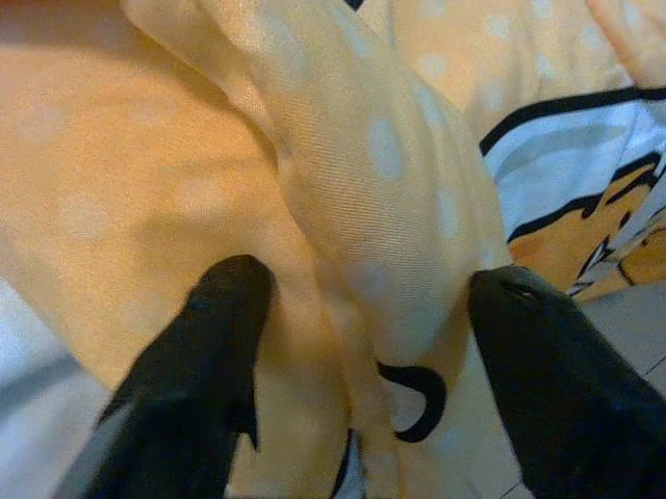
Query: What is the distance between the camera and the spot at x=117, y=322, in cm? A rough figure will do. Answer in a sentence.
Result: The distance from the camera to the spot at x=117, y=322 comes out to 10 cm.
Query: The spot at x=32, y=128 is it farther from camera than the spot at x=343, y=200? Reply YES or NO.
Result: YES.
Query: Quick check: how far is the spot at x=412, y=405 from the spot at x=32, y=128, in cm? A rough figure will do. Answer in a sentence.
Result: Measured point to point, the spot at x=412, y=405 and the spot at x=32, y=128 are 12 cm apart.
Query: How far off is the spot at x=482, y=294 from whoever took this picture, in cm? A rough figure will do. Answer in a sentence.
Result: The range from the camera to the spot at x=482, y=294 is 9 cm.
Query: If I'm looking through this camera, how far away is the spot at x=412, y=405, in cm? A rough figure will do. Answer in a sentence.
Result: From where the picture was taken, the spot at x=412, y=405 is about 11 cm away.
Query: Please report the distance between the lens and the spot at x=148, y=318. (in cm) A rough figure will do. Answer in a sentence.
Result: The range from the camera to the spot at x=148, y=318 is 10 cm.
Query: I want to know how far the spot at x=117, y=322 is from the spot at x=482, y=294. (in cm) A rough figure will do. Answer in a sentence.
Result: The distance separating the spot at x=117, y=322 and the spot at x=482, y=294 is roughly 9 cm.
Query: Camera distance of the spot at x=66, y=323, in cm? A rough figure will do. Answer in a sentence.
Result: From the lens, the spot at x=66, y=323 is about 10 cm away.
